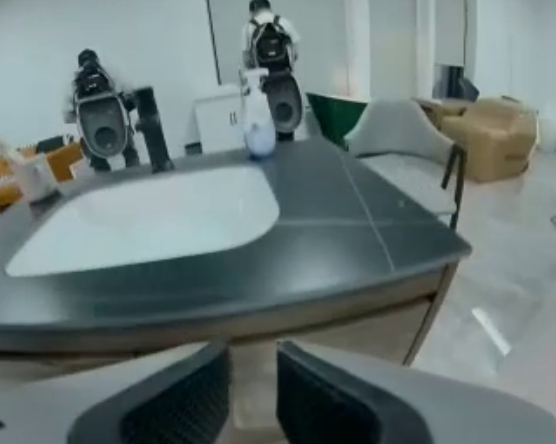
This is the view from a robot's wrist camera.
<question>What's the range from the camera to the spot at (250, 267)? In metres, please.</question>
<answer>approximately 0.27 metres</answer>
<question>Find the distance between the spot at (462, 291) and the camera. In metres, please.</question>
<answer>approximately 1.10 metres</answer>
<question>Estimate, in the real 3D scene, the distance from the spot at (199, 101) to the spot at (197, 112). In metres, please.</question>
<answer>approximately 0.10 metres</answer>
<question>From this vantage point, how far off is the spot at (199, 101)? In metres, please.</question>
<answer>approximately 2.23 metres</answer>
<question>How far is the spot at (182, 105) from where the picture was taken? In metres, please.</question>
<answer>approximately 2.64 metres</answer>
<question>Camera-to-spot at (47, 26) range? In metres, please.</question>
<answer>approximately 1.83 metres</answer>
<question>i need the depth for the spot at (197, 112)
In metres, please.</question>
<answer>approximately 2.28 metres</answer>
